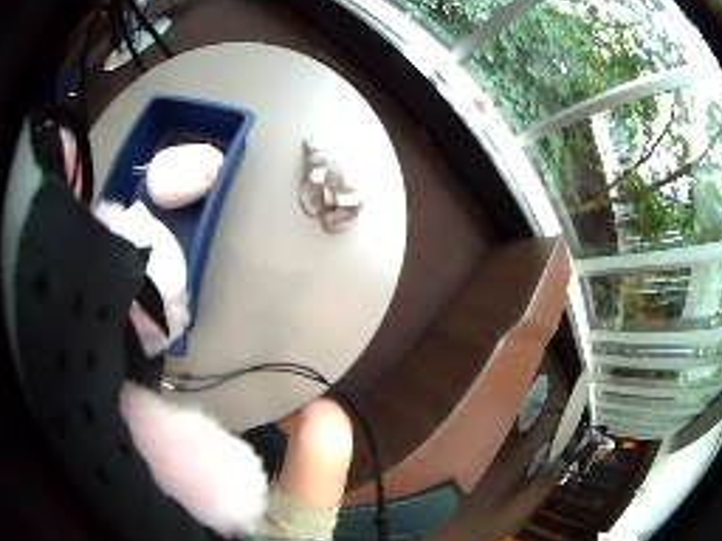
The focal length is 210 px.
**Question:** For pixel (x=509, y=221) and pixel (x=311, y=150), which is farther from the camera?
**Answer:** pixel (x=509, y=221)

**Question:** Pick the farther one: pixel (x=328, y=325) or pixel (x=463, y=74).
**Answer:** pixel (x=463, y=74)

**Question:** Pixel (x=447, y=173) is how far from the camera?
**Answer:** 1148 millimeters

**Question:** Of pixel (x=317, y=407) and pixel (x=463, y=221), is the latter farther from the camera? Answer yes or no.
**Answer:** yes

**Question:** Determine the distance from pixel (x=328, y=325) to pixel (x=509, y=221).
**Answer:** 1263 millimeters

